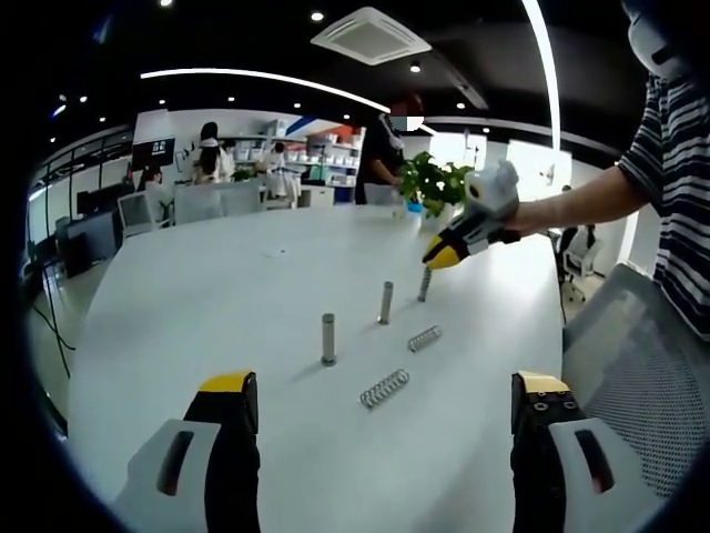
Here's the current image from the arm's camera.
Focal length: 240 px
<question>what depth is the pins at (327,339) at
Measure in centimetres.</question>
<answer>22.1 cm</answer>
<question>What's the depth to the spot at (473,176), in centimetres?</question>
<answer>29.7 cm</answer>
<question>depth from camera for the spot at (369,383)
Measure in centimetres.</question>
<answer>21.6 cm</answer>
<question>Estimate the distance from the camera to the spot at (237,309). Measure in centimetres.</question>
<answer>29.8 cm</answer>
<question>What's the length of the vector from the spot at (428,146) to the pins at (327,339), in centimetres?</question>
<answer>532.6 cm</answer>
